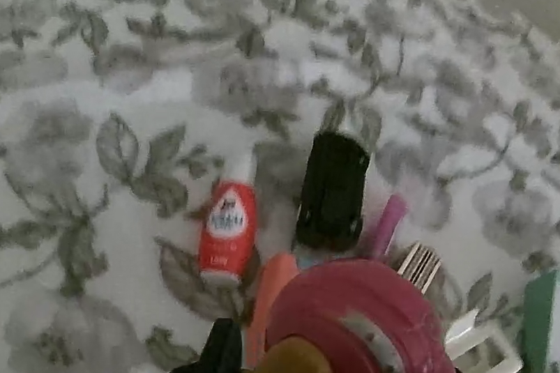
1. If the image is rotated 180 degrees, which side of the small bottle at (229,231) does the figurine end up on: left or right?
left
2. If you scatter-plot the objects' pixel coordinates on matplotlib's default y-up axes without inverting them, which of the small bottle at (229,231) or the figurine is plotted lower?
the small bottle
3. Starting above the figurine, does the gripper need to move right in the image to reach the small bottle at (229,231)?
no
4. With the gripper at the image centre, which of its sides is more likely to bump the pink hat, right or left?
right
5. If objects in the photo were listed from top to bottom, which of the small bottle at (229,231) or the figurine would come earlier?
the small bottle
